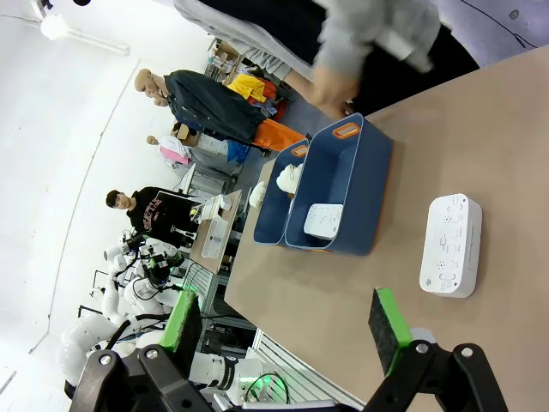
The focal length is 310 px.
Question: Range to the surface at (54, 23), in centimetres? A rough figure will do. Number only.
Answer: 257

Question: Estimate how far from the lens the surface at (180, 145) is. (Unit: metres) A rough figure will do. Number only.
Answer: 5.42

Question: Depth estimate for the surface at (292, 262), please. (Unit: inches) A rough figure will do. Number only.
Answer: 32

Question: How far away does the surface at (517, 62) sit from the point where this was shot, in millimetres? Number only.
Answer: 352

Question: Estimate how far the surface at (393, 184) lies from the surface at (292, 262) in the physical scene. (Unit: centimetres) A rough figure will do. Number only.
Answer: 37

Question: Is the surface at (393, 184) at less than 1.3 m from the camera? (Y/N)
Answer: Y

